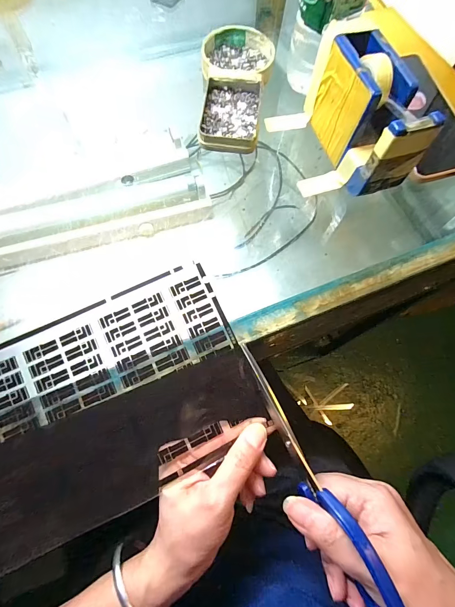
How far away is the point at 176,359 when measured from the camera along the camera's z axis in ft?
0.757

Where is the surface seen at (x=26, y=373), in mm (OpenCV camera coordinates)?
(-148, 52, 228)

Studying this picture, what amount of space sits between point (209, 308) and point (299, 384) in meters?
0.844

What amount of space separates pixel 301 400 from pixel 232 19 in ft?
3.238

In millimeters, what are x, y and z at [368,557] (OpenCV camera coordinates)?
(81, 145, 176)

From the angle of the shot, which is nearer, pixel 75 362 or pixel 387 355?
pixel 75 362

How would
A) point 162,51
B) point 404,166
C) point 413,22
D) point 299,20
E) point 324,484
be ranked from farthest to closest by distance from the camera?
point 162,51, point 413,22, point 299,20, point 404,166, point 324,484

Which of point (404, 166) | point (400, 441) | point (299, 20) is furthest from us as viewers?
point (400, 441)

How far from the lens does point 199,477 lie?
22.1cm

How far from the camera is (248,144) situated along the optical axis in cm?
31.1

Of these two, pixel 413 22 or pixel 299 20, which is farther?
pixel 413 22

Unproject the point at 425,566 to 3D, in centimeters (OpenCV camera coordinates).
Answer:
(11.7, 15.5, 18.1)

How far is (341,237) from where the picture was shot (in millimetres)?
495

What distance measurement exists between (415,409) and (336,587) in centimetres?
97.0

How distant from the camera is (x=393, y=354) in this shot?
103.0 cm

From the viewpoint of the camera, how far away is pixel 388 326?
3.338 feet

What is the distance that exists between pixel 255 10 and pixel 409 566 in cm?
88.0

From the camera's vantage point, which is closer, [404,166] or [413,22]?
[404,166]

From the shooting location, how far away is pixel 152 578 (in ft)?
0.663

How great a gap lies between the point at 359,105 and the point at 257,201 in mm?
255

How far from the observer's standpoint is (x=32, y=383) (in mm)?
227

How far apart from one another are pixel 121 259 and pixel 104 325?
0.241m

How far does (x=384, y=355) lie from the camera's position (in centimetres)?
103.6
